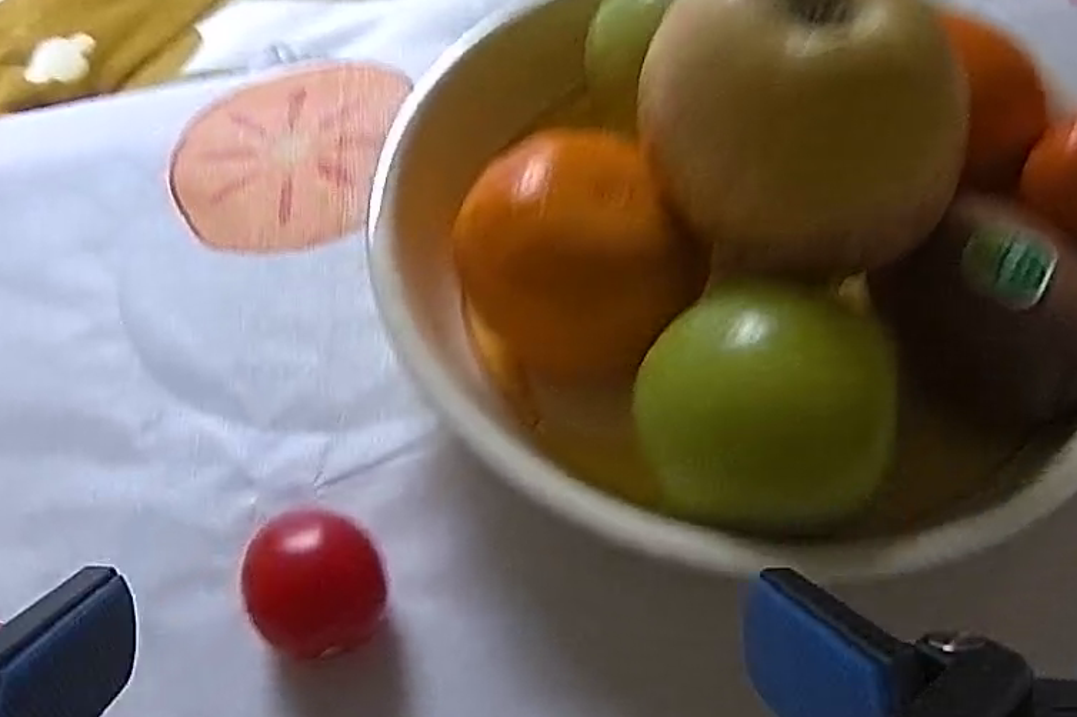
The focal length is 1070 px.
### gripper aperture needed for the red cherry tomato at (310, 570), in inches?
Around 1.2 inches.

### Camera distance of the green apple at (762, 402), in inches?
Around 7.7 inches.

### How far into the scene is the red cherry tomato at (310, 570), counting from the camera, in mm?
Around 217 millimeters.

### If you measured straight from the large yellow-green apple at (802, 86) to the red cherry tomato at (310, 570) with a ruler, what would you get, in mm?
Around 138 millimeters.

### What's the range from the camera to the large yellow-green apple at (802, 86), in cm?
Around 19.0 centimeters.

